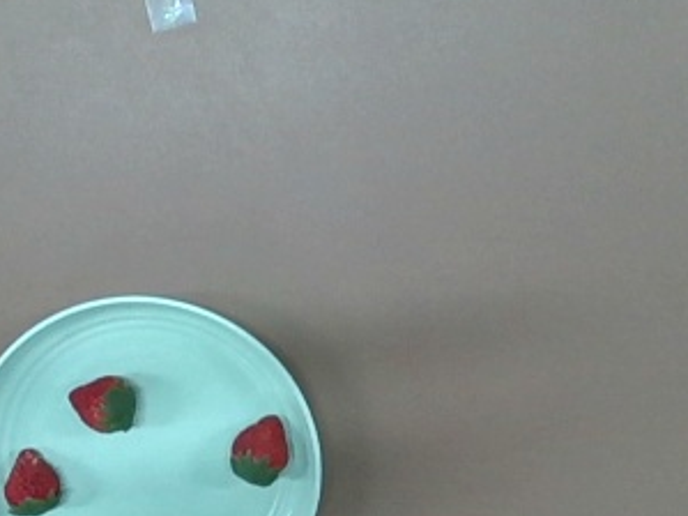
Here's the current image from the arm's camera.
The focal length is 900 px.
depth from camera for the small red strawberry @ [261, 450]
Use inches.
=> 19.1 inches
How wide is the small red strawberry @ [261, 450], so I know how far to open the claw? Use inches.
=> 1.2 inches
